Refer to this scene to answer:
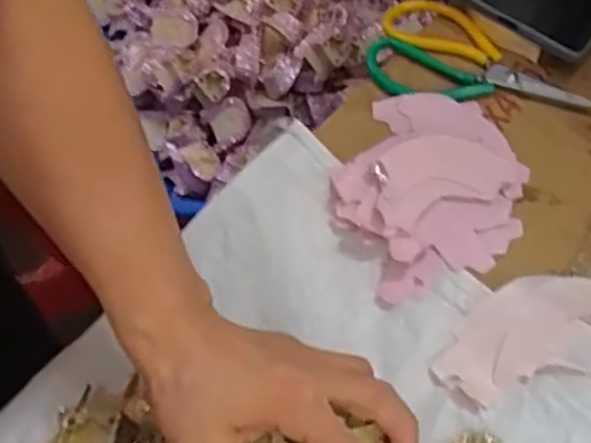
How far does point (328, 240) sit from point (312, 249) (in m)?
0.015

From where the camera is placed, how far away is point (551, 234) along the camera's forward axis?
509mm

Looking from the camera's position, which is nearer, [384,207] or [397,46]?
[384,207]

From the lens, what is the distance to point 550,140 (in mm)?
553

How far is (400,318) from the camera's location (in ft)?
1.627

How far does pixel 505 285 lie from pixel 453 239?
4.9cm

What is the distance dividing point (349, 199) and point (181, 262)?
0.165 metres

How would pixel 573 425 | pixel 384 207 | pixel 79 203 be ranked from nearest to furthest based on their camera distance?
pixel 79 203 < pixel 573 425 < pixel 384 207

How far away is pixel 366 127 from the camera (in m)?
0.575

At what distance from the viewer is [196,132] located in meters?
0.759

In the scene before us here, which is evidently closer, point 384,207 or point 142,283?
point 142,283

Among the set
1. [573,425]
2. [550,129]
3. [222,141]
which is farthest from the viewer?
[222,141]

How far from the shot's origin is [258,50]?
0.701 metres

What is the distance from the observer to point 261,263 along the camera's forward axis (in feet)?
1.708

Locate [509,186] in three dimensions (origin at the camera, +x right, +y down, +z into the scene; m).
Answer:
(0.163, -0.026, 0.525)

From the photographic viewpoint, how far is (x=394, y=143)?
1.744ft

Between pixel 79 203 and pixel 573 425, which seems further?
pixel 573 425

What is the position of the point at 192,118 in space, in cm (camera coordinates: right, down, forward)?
(-10.4, -10.8, 75.4)

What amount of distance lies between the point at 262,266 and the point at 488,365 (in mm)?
172

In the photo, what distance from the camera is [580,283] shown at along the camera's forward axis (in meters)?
0.487

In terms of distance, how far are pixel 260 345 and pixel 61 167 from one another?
5.44 inches

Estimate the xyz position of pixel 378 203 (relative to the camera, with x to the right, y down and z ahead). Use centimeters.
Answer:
(6.0, -1.3, 50.7)

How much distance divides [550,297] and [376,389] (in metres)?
0.168
